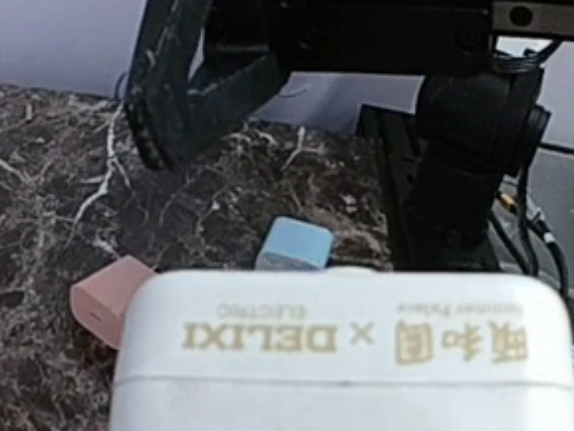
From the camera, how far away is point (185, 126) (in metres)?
0.117

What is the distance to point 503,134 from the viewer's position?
0.428 metres

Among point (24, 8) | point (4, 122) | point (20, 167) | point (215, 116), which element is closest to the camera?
point (215, 116)

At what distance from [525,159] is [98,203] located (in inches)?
11.76

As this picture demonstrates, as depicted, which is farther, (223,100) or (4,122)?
(4,122)

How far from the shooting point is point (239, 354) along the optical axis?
7.5 centimetres

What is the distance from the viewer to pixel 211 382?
0.074 m

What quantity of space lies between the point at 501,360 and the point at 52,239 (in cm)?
40.0

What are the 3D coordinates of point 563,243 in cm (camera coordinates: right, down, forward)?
(23.2, 2.2, 54.1)

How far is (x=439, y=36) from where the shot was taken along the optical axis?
0.523 feet

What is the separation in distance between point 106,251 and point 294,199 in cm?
15.9

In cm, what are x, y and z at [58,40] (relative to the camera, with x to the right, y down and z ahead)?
(-23.5, -18.1, 66.1)

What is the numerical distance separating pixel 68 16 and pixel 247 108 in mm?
575

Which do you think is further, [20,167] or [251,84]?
[20,167]

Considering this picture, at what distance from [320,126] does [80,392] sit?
0.449 m

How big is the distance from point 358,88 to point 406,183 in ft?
0.586

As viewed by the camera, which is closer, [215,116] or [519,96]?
[215,116]

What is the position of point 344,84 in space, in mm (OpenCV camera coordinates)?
(59, -136, 695)

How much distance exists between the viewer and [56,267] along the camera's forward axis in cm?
40.9

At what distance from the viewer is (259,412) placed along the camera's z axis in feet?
0.236

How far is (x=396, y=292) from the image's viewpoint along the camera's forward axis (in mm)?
77

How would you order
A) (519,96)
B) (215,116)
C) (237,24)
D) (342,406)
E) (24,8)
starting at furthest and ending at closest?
(24,8)
(519,96)
(237,24)
(215,116)
(342,406)

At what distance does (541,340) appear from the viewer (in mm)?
73
